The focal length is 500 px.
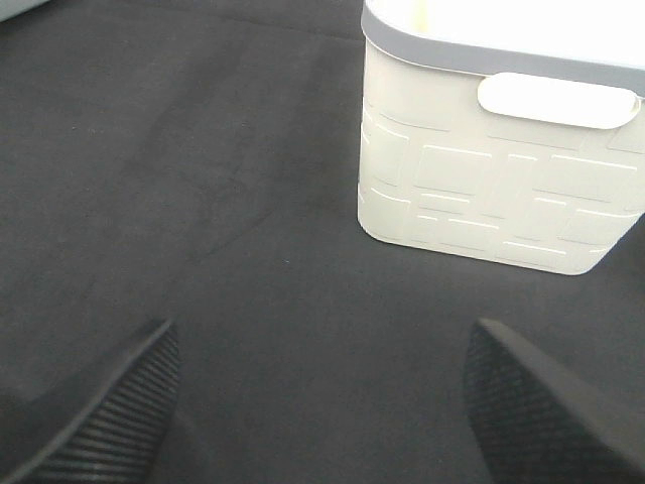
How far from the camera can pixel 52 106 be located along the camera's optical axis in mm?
578

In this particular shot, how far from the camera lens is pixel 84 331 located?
1.307ft

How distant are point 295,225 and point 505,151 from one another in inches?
8.13

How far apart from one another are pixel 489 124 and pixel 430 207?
0.10 m

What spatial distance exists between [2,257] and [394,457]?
1.198 feet

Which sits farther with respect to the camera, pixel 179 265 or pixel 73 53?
pixel 73 53

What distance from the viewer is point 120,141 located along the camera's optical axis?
0.55 m

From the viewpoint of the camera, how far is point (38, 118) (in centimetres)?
56.5

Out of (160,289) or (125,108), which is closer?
(160,289)

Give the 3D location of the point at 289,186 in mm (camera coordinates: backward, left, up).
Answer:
(-511, 34, 39)

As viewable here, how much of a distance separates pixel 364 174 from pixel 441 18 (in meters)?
0.19

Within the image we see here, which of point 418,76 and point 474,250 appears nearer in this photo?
point 418,76

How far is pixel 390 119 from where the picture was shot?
0.34m

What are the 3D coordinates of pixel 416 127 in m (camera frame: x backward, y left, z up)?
(-0.342, -0.064, 0.066)

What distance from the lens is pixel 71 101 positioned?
23.05 inches

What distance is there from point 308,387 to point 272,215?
0.17 metres

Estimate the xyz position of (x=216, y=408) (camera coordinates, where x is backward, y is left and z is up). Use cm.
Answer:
(-36.0, 7.6, -13.1)

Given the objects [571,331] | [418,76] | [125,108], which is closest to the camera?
[418,76]

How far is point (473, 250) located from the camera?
1.437 feet

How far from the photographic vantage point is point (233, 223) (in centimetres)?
47.6

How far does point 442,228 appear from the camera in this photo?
42.3cm

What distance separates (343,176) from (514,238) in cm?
18.4

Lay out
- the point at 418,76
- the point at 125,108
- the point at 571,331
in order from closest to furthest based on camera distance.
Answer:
the point at 418,76
the point at 571,331
the point at 125,108
